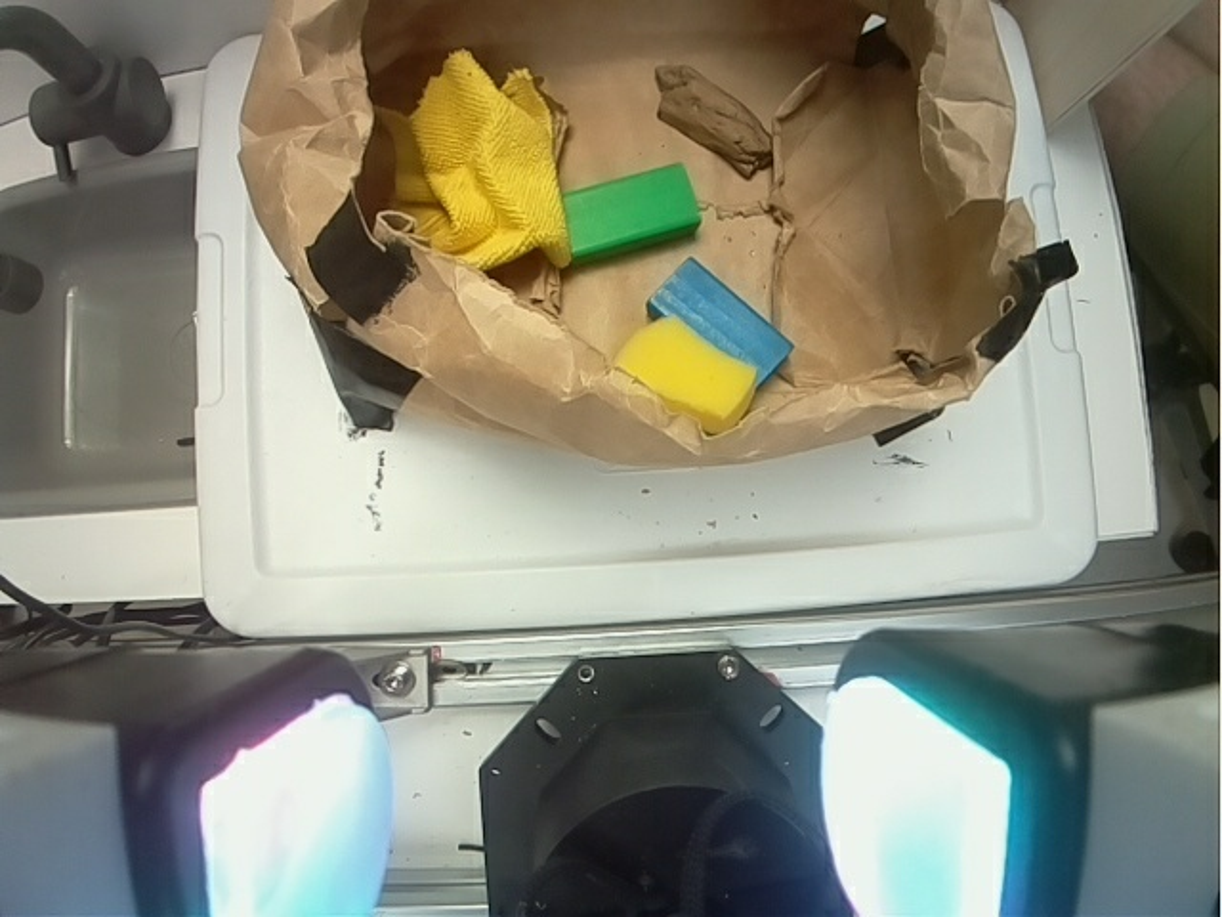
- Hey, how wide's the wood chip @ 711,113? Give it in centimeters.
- The real width of the wood chip @ 711,113 is roughly 2.5 cm.
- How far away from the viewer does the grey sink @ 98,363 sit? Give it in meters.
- In camera coordinates, the grey sink @ 98,363 has a depth of 0.379 m.
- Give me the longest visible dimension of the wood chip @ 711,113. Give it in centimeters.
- The real-world length of the wood chip @ 711,113 comes to approximately 6.7 cm.
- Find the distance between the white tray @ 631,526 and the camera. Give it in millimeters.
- The white tray @ 631,526 is at a depth of 284 mm.
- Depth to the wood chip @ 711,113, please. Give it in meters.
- The estimated depth of the wood chip @ 711,113 from the camera is 0.280 m.
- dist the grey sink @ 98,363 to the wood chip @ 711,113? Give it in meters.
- The wood chip @ 711,113 lies at a distance from the grey sink @ 98,363 of about 0.390 m.
